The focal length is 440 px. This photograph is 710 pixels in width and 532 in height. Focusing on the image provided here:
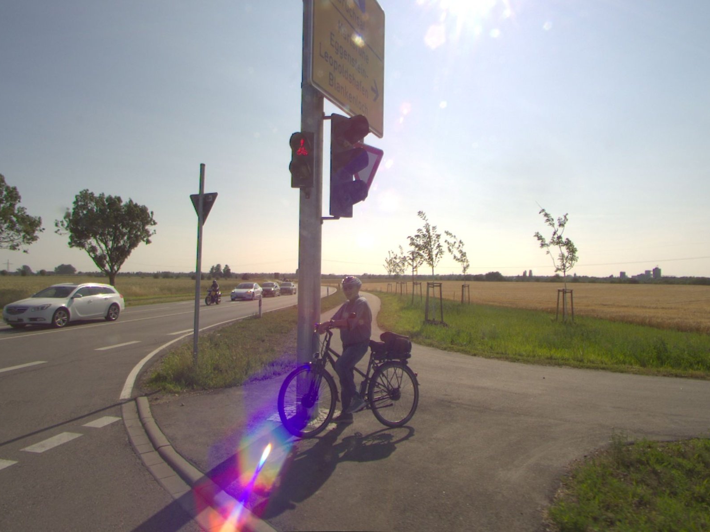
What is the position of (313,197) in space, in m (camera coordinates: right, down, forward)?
(-0.48, -0.76, 5.03)

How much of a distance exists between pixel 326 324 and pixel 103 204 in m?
39.9

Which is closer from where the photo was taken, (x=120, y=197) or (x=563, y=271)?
(x=563, y=271)

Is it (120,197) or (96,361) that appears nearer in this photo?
(96,361)

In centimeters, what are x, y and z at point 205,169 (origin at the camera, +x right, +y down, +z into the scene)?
(-244, -152, 702)

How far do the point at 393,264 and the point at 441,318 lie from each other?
34970 mm

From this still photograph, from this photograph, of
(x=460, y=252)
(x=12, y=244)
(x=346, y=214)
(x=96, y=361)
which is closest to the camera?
(x=346, y=214)

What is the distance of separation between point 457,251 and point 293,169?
34792 millimetres

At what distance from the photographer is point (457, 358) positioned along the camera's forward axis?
35.1 ft

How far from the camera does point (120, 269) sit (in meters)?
41.7

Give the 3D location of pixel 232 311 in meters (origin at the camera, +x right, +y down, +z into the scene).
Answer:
(-6.33, 2.28, 22.20)

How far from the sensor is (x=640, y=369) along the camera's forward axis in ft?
32.0

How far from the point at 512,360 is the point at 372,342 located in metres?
6.79

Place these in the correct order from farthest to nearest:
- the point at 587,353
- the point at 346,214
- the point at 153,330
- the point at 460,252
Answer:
the point at 460,252, the point at 153,330, the point at 587,353, the point at 346,214

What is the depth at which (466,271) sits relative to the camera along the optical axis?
3879 centimetres

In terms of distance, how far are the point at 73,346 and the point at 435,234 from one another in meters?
14.7

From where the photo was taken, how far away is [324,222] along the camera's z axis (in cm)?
508

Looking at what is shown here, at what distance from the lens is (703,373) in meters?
9.51

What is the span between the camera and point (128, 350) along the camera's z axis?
9.69 meters

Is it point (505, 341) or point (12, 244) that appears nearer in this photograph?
point (505, 341)

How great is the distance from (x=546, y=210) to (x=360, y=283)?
70.1 ft

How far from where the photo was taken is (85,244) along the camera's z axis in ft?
127

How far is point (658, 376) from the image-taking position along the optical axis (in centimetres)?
942
